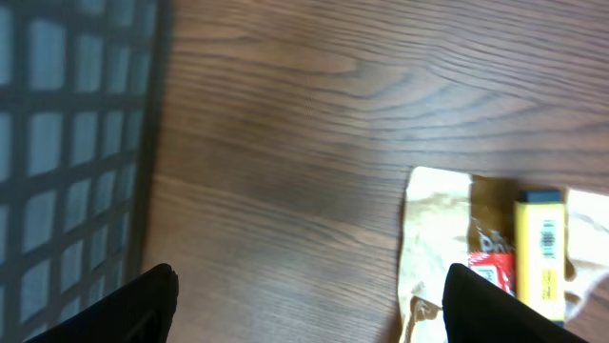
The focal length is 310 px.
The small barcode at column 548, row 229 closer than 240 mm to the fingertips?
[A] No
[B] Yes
B

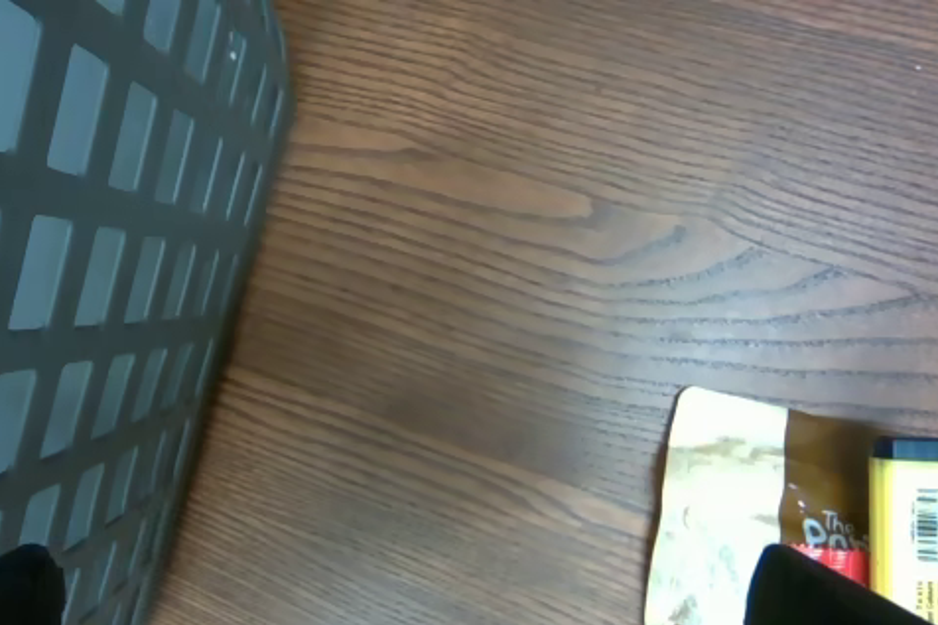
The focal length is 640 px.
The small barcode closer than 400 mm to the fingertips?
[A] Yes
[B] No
A

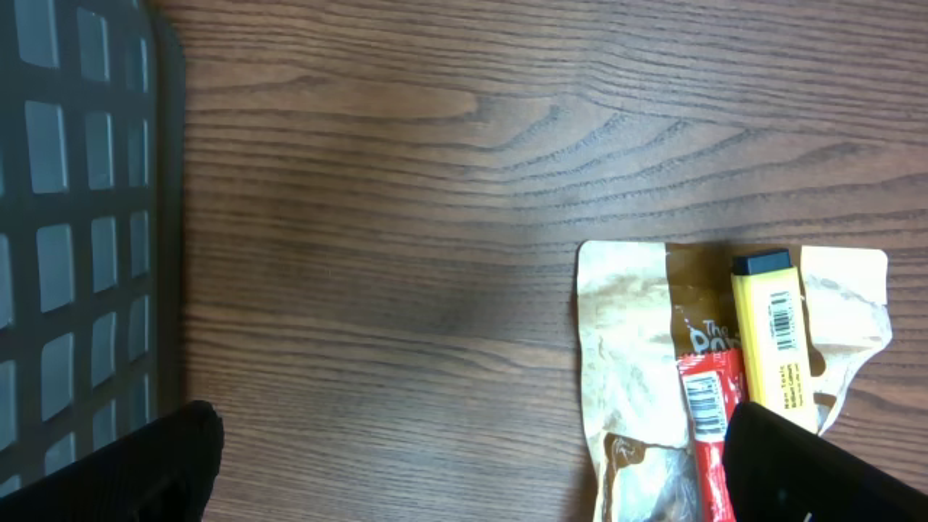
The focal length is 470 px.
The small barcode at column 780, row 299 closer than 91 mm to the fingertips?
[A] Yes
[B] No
B

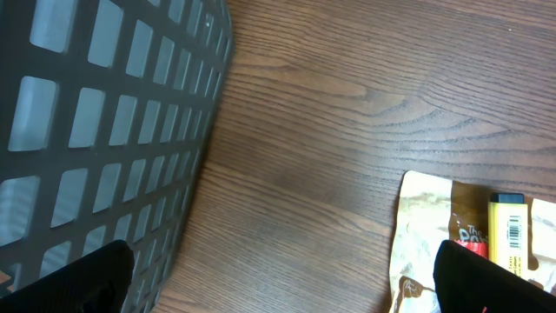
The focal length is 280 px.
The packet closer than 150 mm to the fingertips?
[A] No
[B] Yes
A

